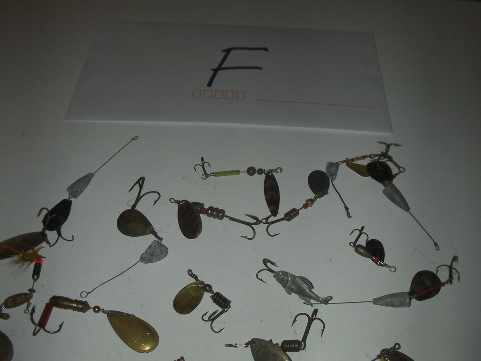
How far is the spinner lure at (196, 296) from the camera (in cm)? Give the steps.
Edge pixels: (173, 300), (224, 328)
Actual size: about 3.0 cm
Apparent size = sqrt((224 - 173)^2 + (328 - 300)^2) = 58 px
Focal length: about 530 px
Distance = focal length * actual size / apparent size = 530 * 3.0 / 58 = 27.4 cm
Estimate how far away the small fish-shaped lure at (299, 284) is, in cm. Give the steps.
Edge pixels: (262, 269), (328, 302)
Actual size: about 3.9 cm
Apparent size = sqrt((328 - 262)^2 + (302 - 269)^2) = 74 px
Distance = focal length * actual size / apparent size = 530 * 3.9 / 74 = 27.9 cm
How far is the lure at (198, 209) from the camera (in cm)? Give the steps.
Edge pixels: (170, 202), (258, 218)
Actual size: about 5.1 cm
Apparent size = sqrt((258 - 170)^2 + (218 - 202)^2) = 89 px
Distance = focal length * actual size / apparent size = 530 * 5.1 / 89 = 30.4 cm
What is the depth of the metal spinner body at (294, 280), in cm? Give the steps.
Edge pixels: (262, 269), (328, 302)
Actual size: about 3.9 cm
Apparent size = sqrt((328 - 262)^2 + (302 - 269)^2) = 74 px
Distance = focal length * actual size / apparent size = 530 * 3.9 / 74 = 27.9 cm
